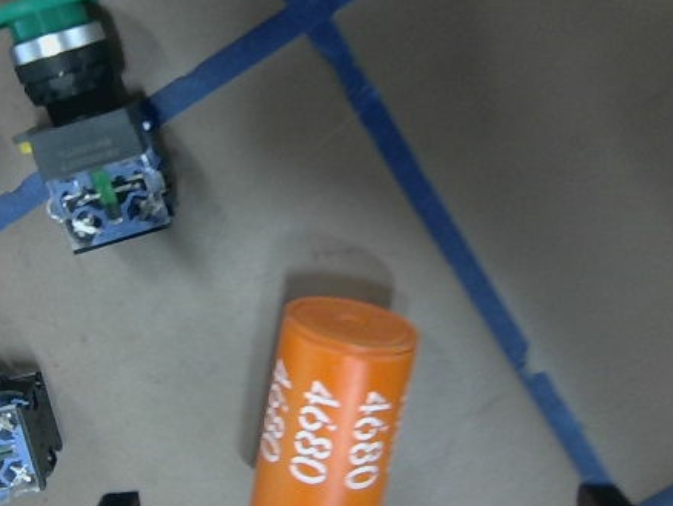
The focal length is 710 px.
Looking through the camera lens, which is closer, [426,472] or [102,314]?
[102,314]

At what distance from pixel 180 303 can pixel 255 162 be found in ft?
0.194

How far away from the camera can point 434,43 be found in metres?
0.244

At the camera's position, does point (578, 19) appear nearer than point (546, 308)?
Yes

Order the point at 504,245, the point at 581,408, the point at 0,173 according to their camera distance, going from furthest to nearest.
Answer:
the point at 581,408 → the point at 504,245 → the point at 0,173

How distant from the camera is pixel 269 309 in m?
0.264

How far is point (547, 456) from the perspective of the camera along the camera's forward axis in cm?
28.9

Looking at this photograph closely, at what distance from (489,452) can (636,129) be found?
134 mm

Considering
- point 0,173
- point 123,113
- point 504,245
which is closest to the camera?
point 123,113

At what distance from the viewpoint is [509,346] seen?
0.905 ft

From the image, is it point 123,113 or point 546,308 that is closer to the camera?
point 123,113

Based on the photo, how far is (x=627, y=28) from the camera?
250 millimetres

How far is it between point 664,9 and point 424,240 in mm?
113

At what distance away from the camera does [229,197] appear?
0.251 m

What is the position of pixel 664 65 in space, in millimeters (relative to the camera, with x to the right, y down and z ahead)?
(114, -65, 254)

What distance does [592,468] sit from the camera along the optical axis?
292 mm

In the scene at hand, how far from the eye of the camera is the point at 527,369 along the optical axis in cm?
27.9

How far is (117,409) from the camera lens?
26.7cm

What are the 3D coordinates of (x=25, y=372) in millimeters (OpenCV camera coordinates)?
(-115, 45, 259)

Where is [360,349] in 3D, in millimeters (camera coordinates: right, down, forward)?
(7, 31, 226)

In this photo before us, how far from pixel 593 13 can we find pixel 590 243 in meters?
0.081

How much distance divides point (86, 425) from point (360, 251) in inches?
4.84

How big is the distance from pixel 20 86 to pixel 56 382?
0.108m
